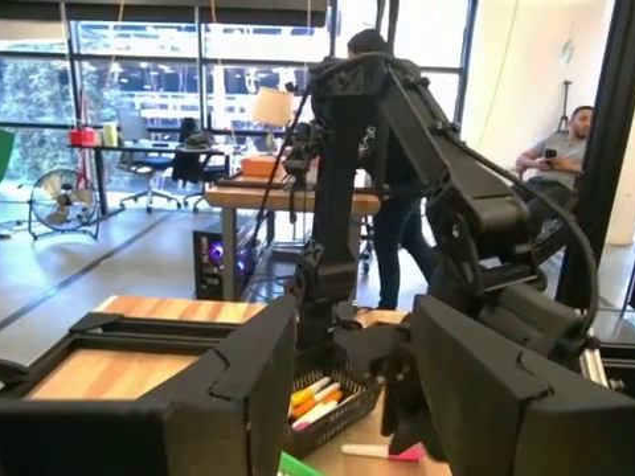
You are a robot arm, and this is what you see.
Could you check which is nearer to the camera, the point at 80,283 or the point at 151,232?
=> The point at 80,283.
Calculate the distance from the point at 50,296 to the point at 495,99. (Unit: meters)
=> ~3.92 metres.
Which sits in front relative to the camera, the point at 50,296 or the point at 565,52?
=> The point at 50,296.
